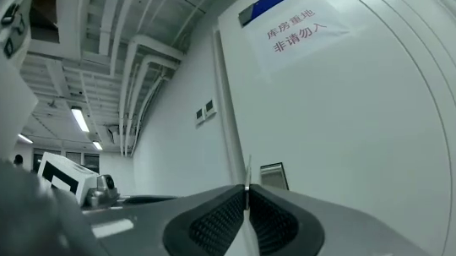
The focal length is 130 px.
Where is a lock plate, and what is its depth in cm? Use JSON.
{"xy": [274, 175], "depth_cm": 32.9}
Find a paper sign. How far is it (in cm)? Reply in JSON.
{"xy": [300, 31], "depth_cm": 33.8}
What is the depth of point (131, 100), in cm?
136.1
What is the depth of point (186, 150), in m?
0.802
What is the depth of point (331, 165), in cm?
26.2
